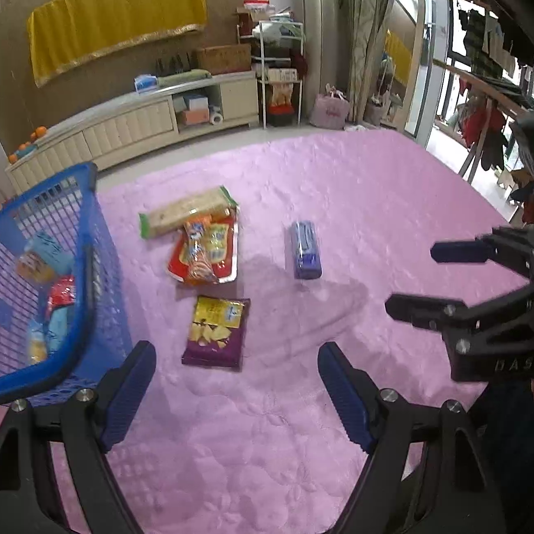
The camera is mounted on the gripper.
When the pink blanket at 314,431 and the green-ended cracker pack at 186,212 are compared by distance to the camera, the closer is the pink blanket.
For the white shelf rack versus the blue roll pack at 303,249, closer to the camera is the blue roll pack.
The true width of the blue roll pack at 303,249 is 31 millimeters.
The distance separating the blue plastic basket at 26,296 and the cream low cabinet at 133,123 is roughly 1374 millimeters.
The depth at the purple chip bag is 235 millimeters.
